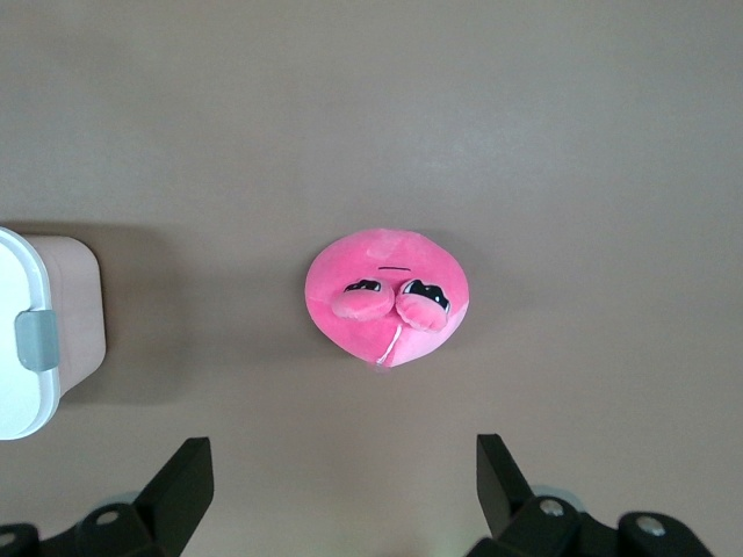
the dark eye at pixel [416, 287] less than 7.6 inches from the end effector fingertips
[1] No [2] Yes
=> 1
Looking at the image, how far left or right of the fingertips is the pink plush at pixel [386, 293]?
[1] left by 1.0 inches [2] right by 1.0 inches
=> 2
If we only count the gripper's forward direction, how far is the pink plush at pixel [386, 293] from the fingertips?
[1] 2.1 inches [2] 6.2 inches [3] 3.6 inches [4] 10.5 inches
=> 4
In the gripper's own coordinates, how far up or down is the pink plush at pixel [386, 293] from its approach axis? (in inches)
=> up by 0.7 inches
